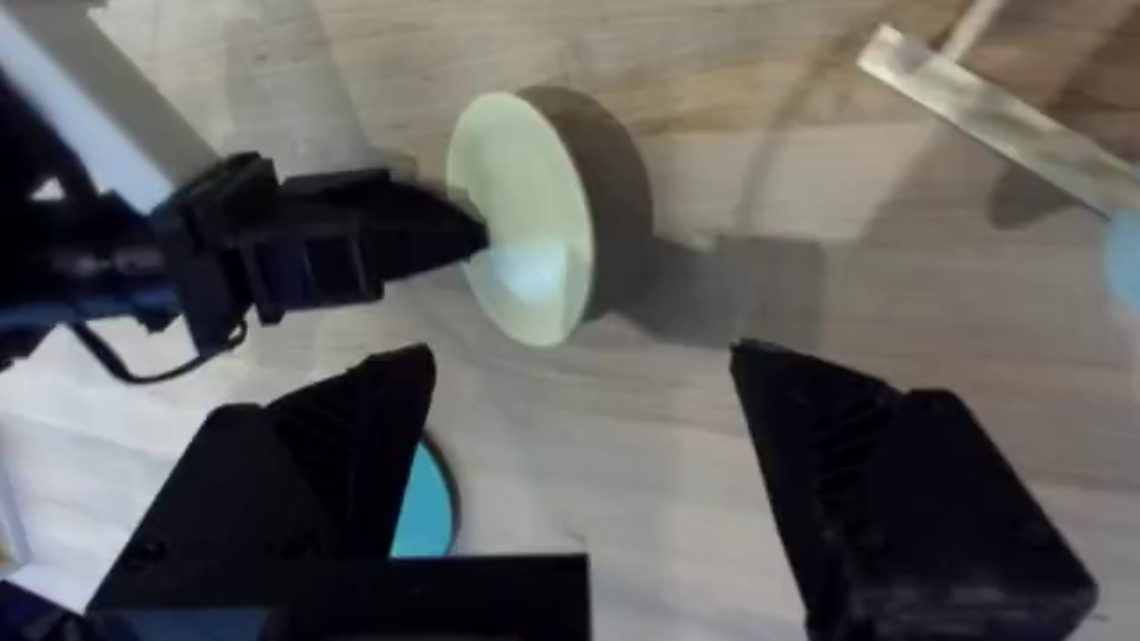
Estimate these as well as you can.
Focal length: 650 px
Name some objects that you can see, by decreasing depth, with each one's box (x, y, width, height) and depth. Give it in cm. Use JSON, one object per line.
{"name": "light blue round object", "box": [390, 443, 68, 114], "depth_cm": 40.1}
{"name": "wooden stick", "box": [859, 25, 281, 192], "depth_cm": 21.7}

